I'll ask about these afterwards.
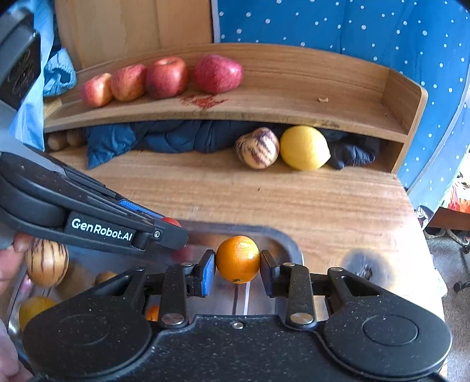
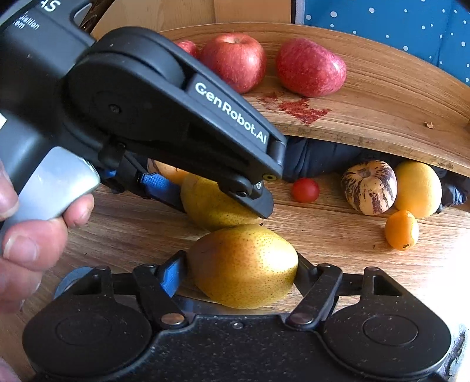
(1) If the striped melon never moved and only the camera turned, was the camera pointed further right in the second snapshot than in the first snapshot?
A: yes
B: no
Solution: B
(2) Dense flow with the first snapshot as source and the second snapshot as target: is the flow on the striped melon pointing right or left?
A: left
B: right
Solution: B
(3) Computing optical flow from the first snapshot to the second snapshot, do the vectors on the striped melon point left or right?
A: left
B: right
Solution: B
